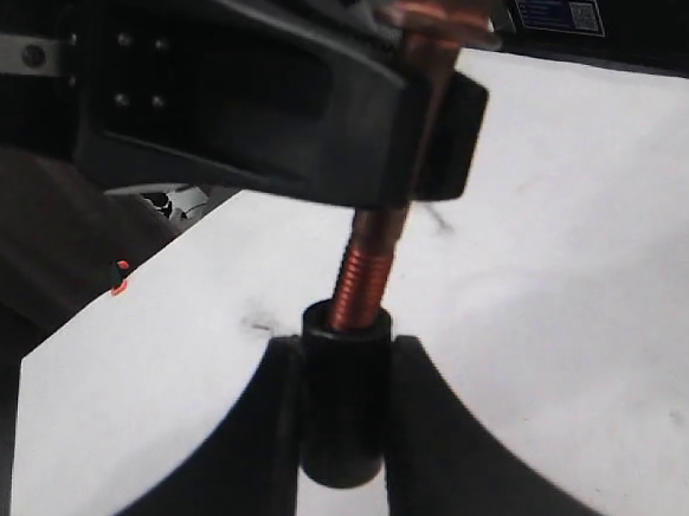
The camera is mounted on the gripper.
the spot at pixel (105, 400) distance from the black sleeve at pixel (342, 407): 40.8 centimetres
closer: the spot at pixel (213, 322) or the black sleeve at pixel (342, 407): The black sleeve at pixel (342, 407)
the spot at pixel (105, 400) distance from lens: 46.1 centimetres
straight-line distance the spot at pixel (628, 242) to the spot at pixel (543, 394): 11.3 centimetres
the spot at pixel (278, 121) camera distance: 9.7 centimetres
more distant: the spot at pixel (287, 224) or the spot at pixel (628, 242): The spot at pixel (287, 224)
